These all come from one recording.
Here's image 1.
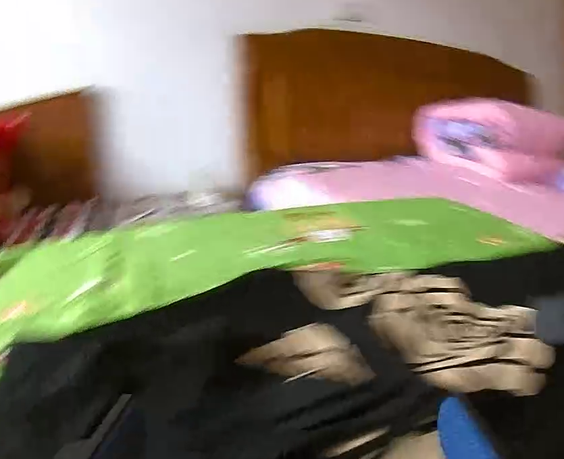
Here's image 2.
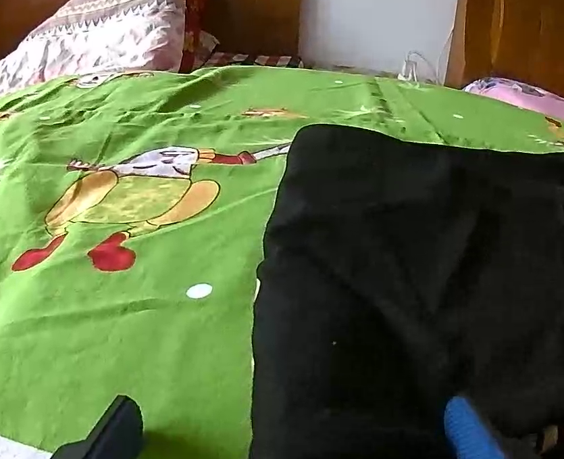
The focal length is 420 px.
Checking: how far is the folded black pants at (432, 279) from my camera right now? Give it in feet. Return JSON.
{"result_ft": 0.4}
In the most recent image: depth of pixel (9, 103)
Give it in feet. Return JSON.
{"result_ft": 1.2}
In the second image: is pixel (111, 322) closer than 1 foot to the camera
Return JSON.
{"result": true}
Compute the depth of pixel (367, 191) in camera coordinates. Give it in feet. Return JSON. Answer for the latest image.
{"result_ft": 0.5}
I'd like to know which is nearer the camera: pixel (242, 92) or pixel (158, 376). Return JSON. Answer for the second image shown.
{"result": "pixel (158, 376)"}
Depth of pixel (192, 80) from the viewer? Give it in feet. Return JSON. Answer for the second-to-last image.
{"result_ft": 5.2}
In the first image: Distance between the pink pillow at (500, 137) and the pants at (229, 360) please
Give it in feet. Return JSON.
{"result_ft": 5.0}
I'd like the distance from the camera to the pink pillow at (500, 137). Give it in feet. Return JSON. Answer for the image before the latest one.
{"result_ft": 4.6}
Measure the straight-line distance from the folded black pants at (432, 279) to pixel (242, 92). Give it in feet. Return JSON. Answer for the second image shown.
{"result_ft": 1.0}
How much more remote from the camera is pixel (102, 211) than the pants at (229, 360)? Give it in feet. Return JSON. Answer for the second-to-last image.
{"result_ft": 3.8}
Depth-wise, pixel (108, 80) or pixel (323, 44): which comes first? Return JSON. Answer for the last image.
{"result": "pixel (108, 80)"}
